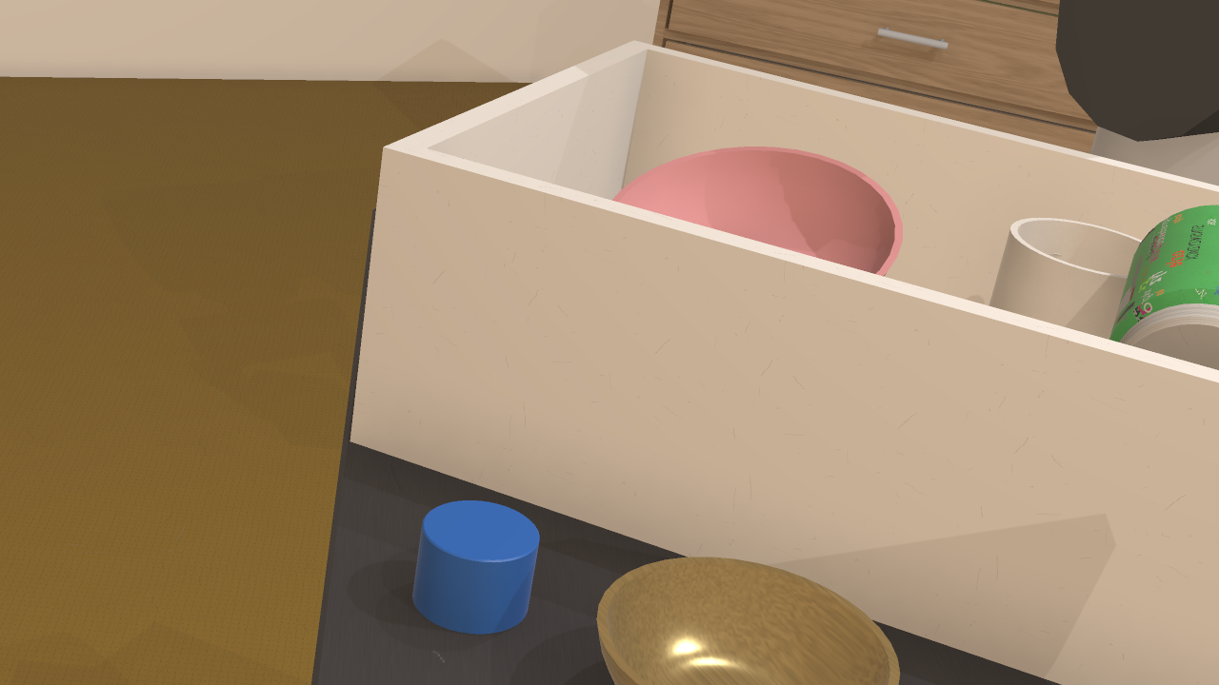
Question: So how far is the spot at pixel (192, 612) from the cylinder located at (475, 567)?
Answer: 133.2 cm

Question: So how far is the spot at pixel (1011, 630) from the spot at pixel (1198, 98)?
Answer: 31.5 cm

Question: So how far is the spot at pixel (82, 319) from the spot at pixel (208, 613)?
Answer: 78.7 cm

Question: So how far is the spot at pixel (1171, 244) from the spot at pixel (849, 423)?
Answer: 14.5 cm

